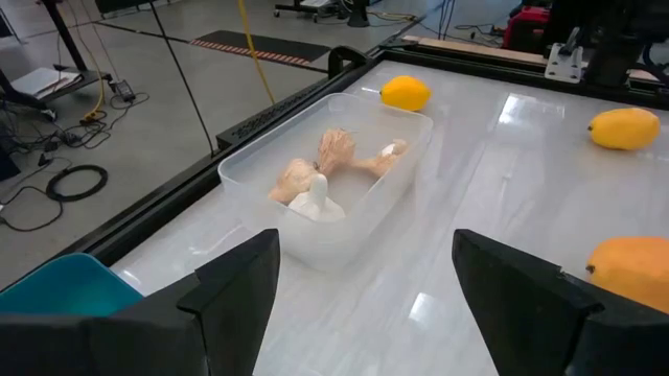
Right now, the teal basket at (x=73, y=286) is 0.218 m from the gripper tips.
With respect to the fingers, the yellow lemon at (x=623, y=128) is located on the right.
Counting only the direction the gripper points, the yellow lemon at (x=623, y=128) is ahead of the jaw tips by 0.299 m.
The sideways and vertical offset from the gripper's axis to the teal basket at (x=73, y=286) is 0.183 m to the left and 0.078 m down.
